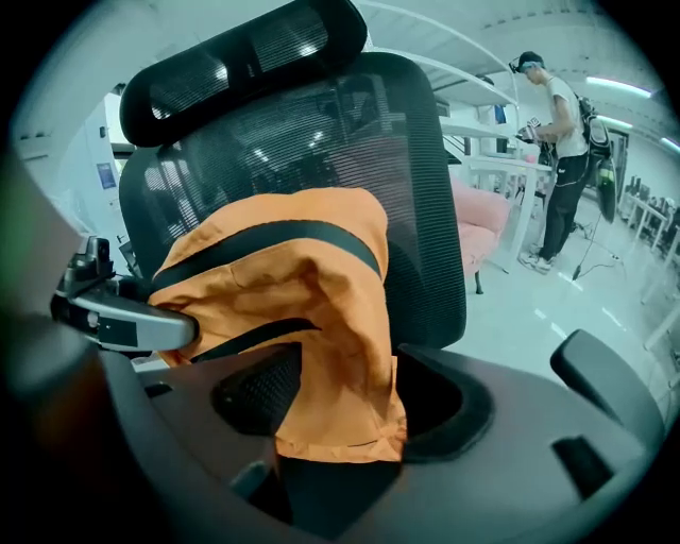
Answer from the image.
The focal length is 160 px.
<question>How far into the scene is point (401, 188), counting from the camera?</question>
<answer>0.193 meters from the camera.</answer>
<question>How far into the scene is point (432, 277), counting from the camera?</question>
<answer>0.202 meters from the camera.</answer>
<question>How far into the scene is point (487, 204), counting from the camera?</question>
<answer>0.560 meters from the camera.</answer>
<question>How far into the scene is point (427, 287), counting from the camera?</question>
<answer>0.207 meters from the camera.</answer>
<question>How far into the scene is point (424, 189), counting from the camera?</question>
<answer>0.181 meters from the camera.</answer>
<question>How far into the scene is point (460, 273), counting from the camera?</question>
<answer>0.189 meters from the camera.</answer>
